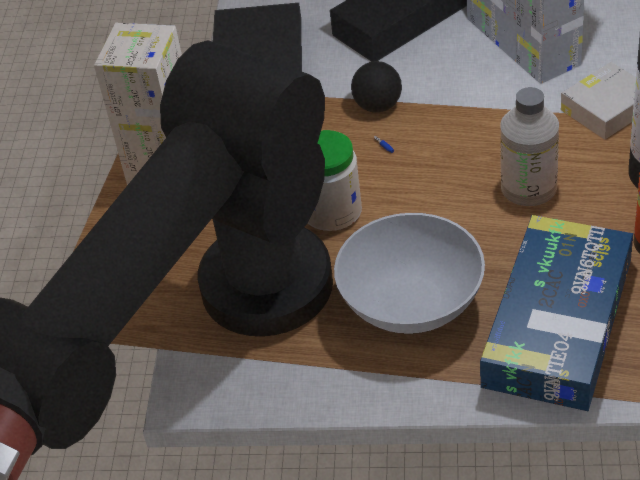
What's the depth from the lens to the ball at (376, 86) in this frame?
Roughly 1.6 m from the viewpoint.

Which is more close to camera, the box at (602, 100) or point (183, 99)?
point (183, 99)

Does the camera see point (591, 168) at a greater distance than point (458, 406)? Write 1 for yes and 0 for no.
1

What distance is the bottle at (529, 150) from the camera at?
I'd say 1.5 m.

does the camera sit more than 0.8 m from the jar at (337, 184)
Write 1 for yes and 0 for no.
1

